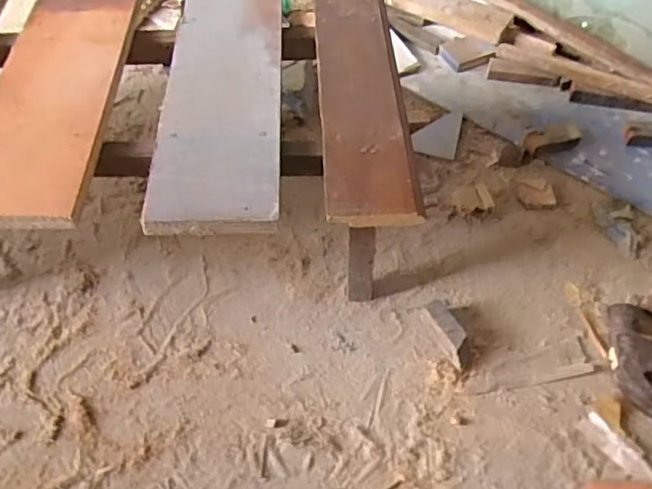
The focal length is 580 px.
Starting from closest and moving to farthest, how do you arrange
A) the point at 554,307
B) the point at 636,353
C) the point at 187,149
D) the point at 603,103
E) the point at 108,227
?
1. the point at 187,149
2. the point at 636,353
3. the point at 554,307
4. the point at 108,227
5. the point at 603,103

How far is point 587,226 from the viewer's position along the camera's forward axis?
29.32 inches

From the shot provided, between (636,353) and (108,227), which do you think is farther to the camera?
(108,227)

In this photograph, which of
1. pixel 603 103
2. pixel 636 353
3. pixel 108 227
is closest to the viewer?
pixel 636 353

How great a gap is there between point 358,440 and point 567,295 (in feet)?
0.98

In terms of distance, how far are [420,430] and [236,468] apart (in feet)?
0.61

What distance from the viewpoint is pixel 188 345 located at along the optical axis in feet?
2.15

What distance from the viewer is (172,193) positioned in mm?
480

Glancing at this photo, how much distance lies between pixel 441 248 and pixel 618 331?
0.700ft

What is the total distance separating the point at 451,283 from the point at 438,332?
0.288 feet

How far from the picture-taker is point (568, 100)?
2.857 ft

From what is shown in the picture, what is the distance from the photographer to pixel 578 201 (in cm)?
76.8

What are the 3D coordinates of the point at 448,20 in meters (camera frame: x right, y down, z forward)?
(0.200, -0.366, 0.955)

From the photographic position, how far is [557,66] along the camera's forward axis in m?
0.89

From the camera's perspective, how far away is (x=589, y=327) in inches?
25.96

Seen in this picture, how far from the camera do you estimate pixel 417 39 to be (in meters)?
0.95

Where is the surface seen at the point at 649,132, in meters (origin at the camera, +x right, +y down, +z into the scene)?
(0.442, -0.154, 0.805)

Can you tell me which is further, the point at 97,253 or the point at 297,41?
the point at 97,253

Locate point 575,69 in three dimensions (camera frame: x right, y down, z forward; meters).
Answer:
(0.377, -0.264, 0.884)

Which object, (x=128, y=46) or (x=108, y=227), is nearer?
(x=128, y=46)

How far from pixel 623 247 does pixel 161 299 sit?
1.856 feet

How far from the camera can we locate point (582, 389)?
615 mm

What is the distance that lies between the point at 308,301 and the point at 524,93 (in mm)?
477
